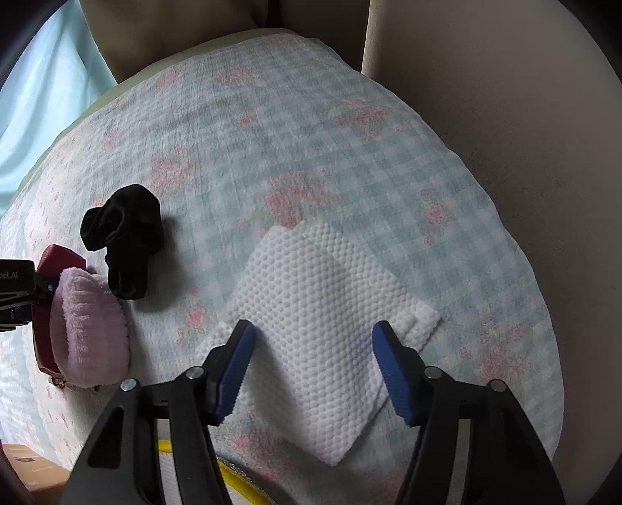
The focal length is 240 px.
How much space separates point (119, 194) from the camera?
108mm

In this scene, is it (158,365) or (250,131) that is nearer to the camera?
(158,365)

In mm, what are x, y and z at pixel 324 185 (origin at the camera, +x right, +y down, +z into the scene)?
(8, -51, 147)

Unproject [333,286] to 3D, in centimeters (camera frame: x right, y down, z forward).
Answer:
(1.1, 1.1, 12.3)

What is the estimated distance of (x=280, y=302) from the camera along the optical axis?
0.394 feet

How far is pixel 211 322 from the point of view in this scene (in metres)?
0.12

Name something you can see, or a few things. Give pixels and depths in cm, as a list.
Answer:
- black scrunchie (124, 241): 10.2 cm
- checked quilt (350, 155): 15.4 cm

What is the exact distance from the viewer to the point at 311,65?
0.633 ft

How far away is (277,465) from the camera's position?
99 mm

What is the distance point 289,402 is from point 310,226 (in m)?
0.10

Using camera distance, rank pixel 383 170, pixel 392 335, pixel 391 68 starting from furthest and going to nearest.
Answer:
1. pixel 391 68
2. pixel 383 170
3. pixel 392 335

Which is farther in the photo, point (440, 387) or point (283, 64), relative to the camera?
point (283, 64)

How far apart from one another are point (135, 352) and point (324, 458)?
133 millimetres

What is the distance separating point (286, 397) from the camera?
108 millimetres

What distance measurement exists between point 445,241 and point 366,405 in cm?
10.6

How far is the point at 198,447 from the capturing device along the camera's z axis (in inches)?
1.65

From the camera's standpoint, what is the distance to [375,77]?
0.39m

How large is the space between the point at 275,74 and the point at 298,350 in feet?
0.84
